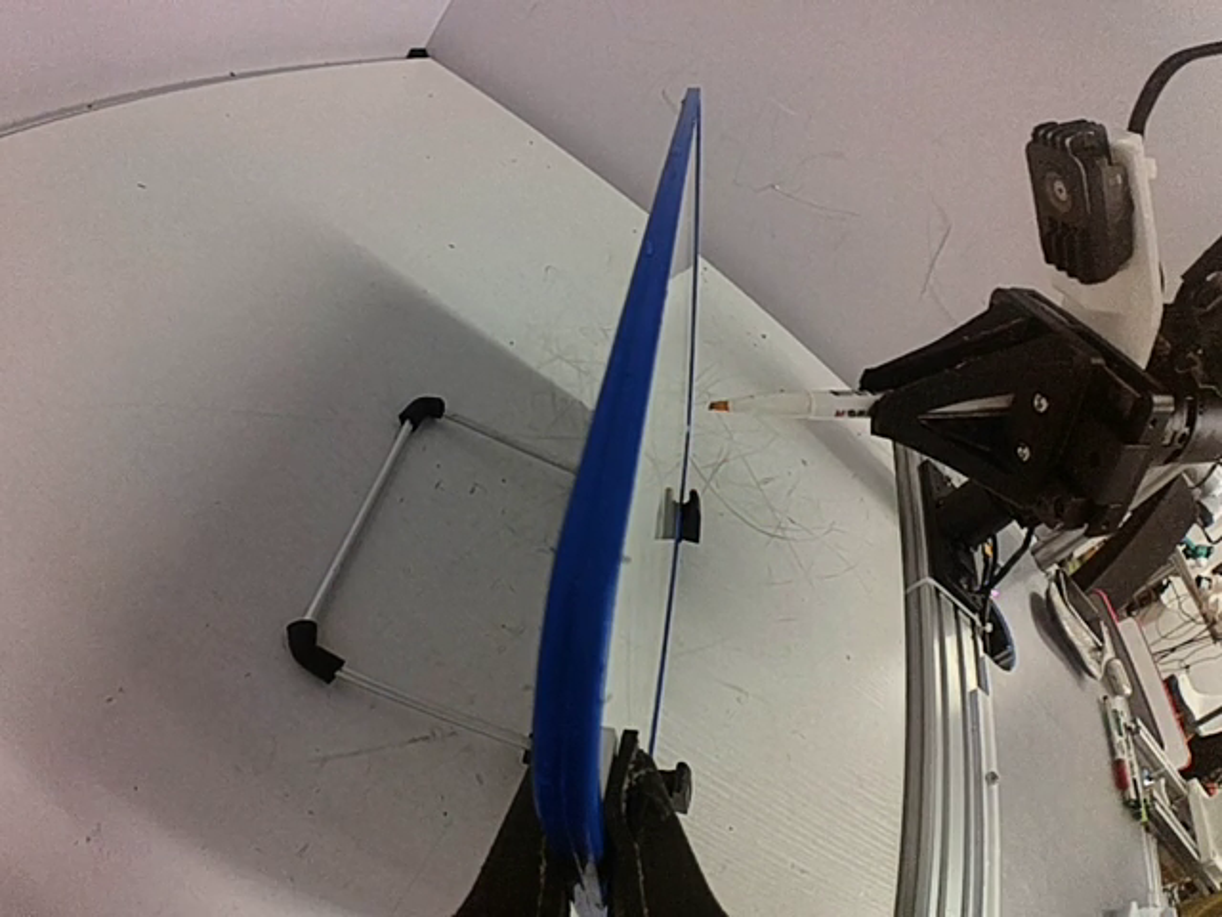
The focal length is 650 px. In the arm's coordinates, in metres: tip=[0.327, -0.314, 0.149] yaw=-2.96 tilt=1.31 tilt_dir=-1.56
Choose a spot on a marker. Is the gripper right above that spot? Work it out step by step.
Marker: pixel (850, 402)
Spot straight below the gripper: (371, 870)
Gap right in the image: about 0.095 m
Gap up in the image: about 0.135 m
Image right, in the arm's axes = (cos(yaw), sin(yaw)) = (cos(-2.96), sin(-2.96)) = (-0.984, -0.181)
Image up, in the arm's axes = (-sin(yaw), cos(yaw)) = (0.181, -0.984)
Move = gap right * image right + gap up * image up = 0.095 * (-0.984, -0.181) + 0.135 * (0.181, -0.984) = (-0.069, -0.150) m
Target = tip + move = (0.327, -0.314) + (-0.069, -0.150) = (0.258, -0.464) m
Distance to move = sqrt((-0.069)^2 + (-0.150)^2) = 0.165 m
Lined up (within 0.02 m)? 0.165 >= 0.02, so no
